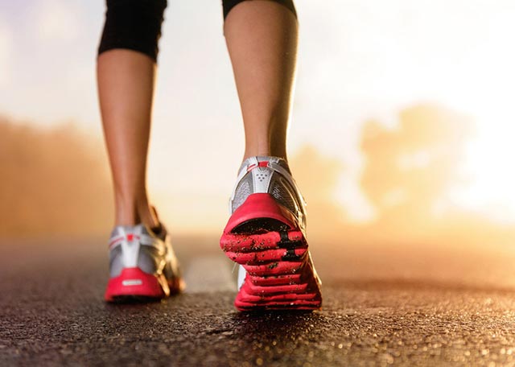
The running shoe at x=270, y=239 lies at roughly 88 cm from the camera.
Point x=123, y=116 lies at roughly 120 cm from the camera.
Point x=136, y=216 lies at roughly 120 cm from the camera.
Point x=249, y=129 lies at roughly 98 cm from the camera.
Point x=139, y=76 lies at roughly 122 cm from the camera.
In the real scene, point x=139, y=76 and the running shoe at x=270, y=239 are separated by 46 cm, point to point.
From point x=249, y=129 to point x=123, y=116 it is 30 cm.
